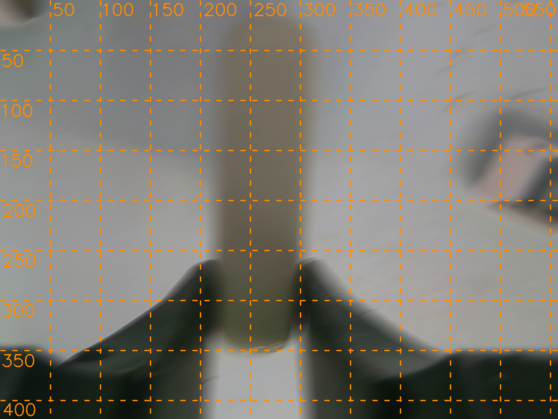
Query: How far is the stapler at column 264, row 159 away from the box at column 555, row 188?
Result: 14.6 cm.
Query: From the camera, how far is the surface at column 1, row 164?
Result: 18.3 cm.
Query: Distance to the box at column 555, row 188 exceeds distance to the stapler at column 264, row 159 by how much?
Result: 6.7 cm.
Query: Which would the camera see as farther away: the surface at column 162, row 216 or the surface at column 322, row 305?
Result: The surface at column 162, row 216.
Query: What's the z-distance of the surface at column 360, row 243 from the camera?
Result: 20.7 cm.
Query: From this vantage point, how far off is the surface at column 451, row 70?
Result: 18.2 cm.
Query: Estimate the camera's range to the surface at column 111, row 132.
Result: 18.2 cm.
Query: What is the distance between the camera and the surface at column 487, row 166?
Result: 19.8 cm.
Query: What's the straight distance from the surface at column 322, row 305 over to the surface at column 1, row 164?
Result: 16.2 cm.
